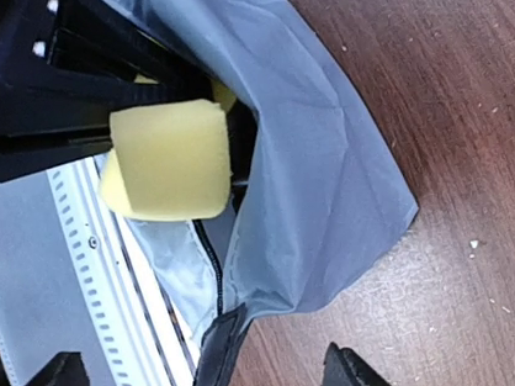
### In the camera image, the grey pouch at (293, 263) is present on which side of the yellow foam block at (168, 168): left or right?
Right.

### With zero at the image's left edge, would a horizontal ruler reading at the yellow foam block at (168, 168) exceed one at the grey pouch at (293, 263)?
No.

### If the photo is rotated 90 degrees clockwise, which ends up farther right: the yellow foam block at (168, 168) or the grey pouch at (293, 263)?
The yellow foam block.

